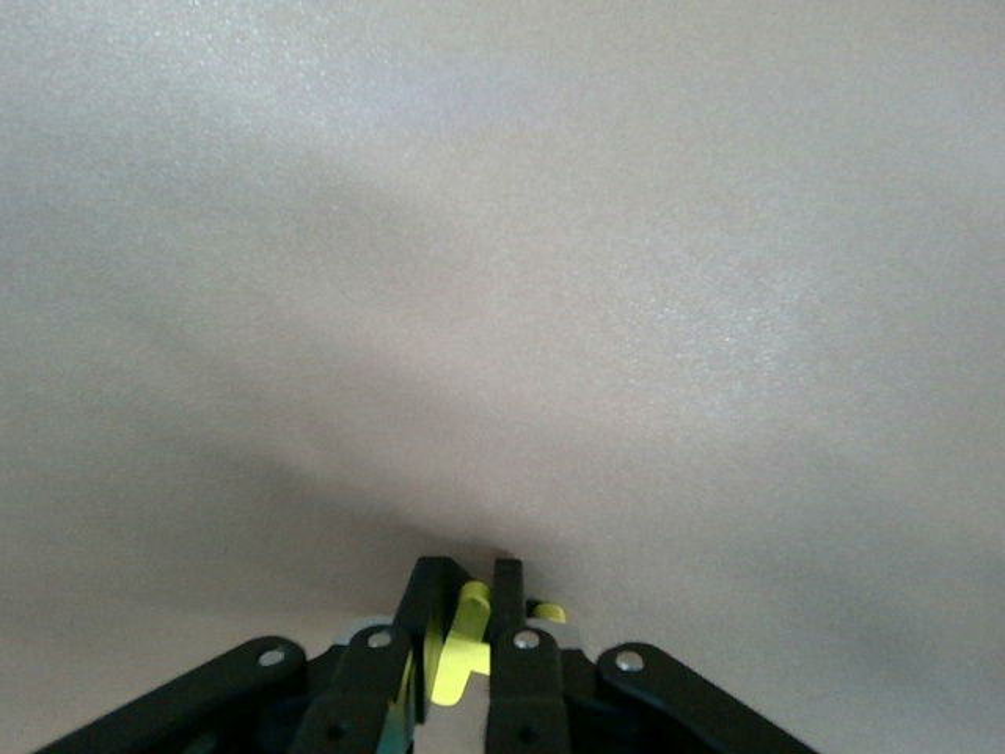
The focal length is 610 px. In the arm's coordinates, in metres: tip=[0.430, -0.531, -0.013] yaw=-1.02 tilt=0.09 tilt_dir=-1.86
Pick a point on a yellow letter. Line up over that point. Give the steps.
Yellow letter: at (465, 647)
Spot straight below the gripper: (469, 613)
Offset right in the picture ≈ -0.001 m
Offset up in the picture ≈ 0.001 m
Picture right, in the arm's axes = (cos(yaw), sin(yaw)) = (cos(-1.02), sin(-1.02)) = (0.523, -0.852)
Picture up, in the arm's axes = (-sin(yaw), cos(yaw)) = (0.852, 0.523)
Move = offset right * picture right + offset up * picture up = -0.001 * (0.523, -0.852) + 0.001 * (0.852, 0.523) = (0.000, 0.001) m
New position = tip + move = (0.430, -0.531) + (0.000, 0.001) = (0.430, -0.530) m
Distance to move = sqrt(0.000^2 + 0.001^2) = 0.001 m
Already lined up (within 0.02 m)? 0.001 < 0.02, so yes
